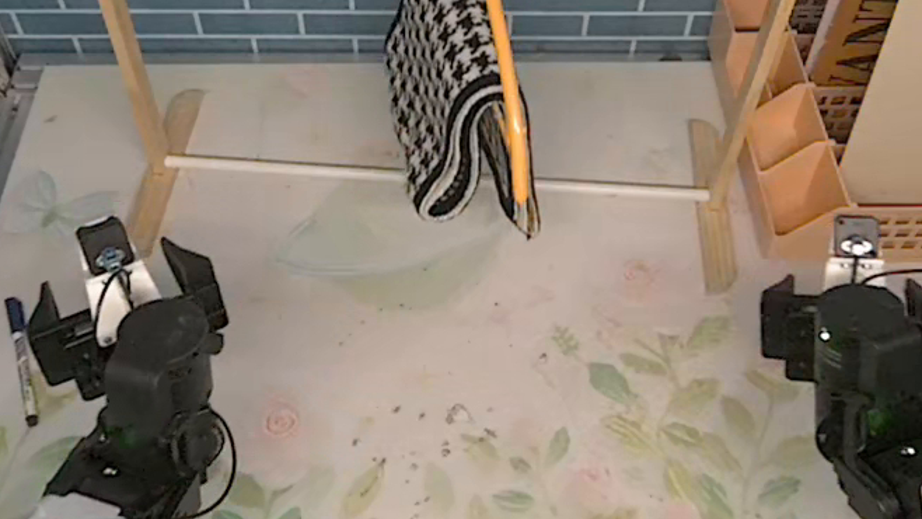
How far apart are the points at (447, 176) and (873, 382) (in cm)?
37.7
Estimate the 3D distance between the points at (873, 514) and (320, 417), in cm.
48.2
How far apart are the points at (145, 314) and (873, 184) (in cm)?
70.6
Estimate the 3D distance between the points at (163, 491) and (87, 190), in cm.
52.8
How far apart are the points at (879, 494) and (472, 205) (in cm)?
40.1
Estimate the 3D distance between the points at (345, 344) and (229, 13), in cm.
44.9
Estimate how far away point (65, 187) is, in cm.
110.9
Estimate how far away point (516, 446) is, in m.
0.931
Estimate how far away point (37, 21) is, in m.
1.226
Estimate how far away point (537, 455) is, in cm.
92.4
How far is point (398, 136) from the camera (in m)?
0.986
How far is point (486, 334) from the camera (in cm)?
99.8
